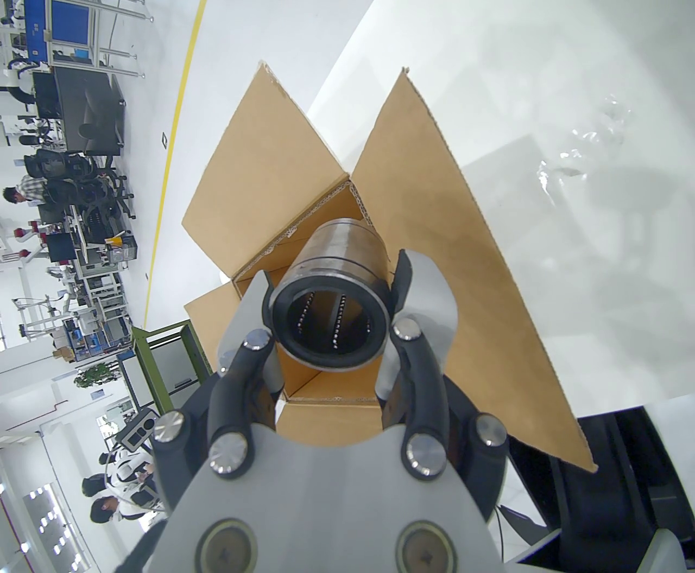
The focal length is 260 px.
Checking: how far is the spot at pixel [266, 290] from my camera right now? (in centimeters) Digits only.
10.7

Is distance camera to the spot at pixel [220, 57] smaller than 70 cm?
No

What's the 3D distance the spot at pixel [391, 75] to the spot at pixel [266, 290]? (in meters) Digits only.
0.379

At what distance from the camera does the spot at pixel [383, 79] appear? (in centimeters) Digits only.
35.1

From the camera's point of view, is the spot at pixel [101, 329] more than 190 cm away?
Yes

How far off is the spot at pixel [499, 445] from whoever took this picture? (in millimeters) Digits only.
63

